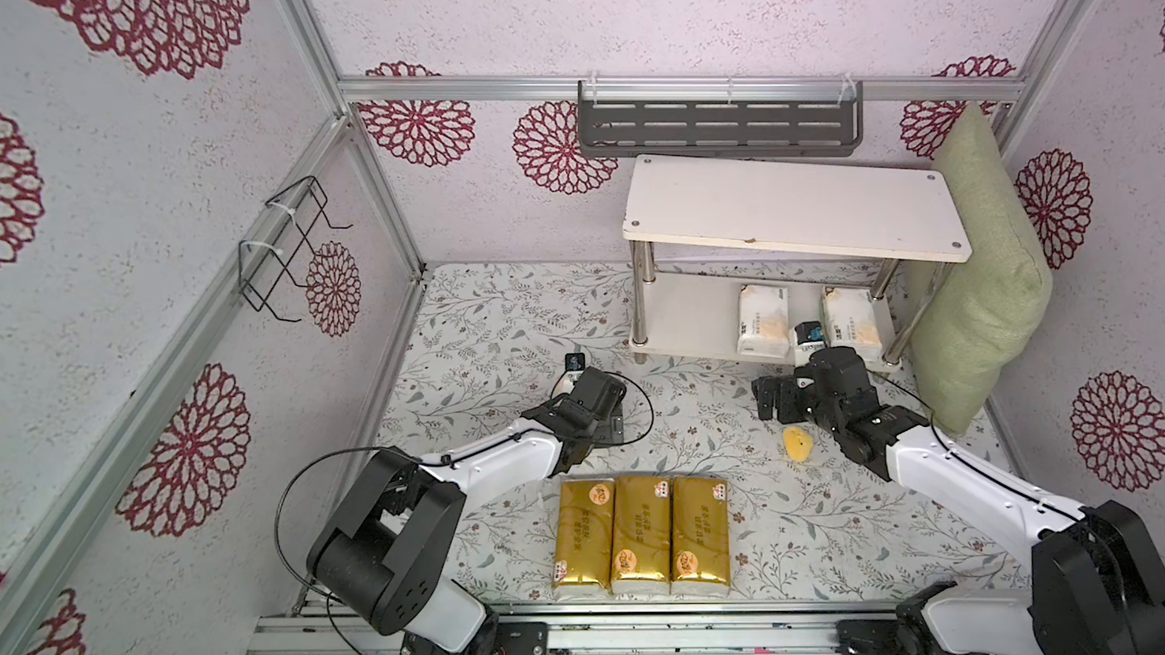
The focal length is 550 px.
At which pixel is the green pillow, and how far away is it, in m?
(976, 312), 0.775 m
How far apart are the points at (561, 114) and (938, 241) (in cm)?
67.5
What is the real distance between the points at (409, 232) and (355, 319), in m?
0.254
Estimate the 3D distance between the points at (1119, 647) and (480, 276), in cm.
115.3
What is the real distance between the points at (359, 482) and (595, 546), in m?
0.400
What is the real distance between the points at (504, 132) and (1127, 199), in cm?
100.5
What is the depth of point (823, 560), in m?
0.840
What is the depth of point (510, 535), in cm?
86.4
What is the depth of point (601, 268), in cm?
123.5
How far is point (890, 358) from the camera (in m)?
0.989
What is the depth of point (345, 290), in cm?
101.5
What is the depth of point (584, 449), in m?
0.696
